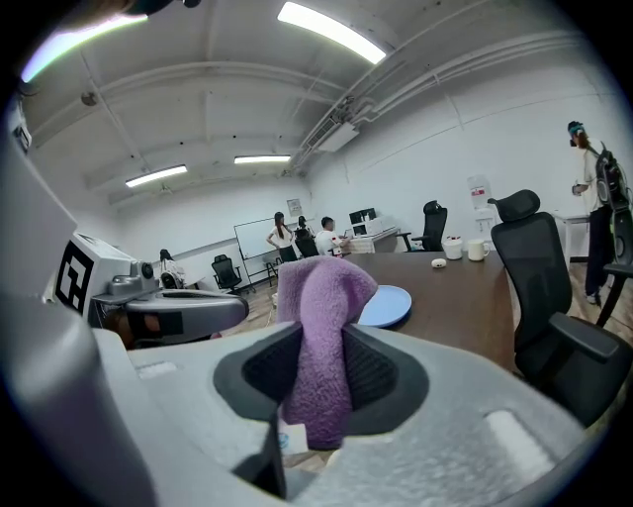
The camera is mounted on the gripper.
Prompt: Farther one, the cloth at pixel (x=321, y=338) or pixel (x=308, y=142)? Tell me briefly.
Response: Pixel (x=308, y=142), I'd say.

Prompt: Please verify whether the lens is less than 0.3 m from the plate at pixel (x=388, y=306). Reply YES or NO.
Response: NO

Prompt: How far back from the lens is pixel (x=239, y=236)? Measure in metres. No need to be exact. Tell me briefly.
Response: Somewhere near 3.8 m.

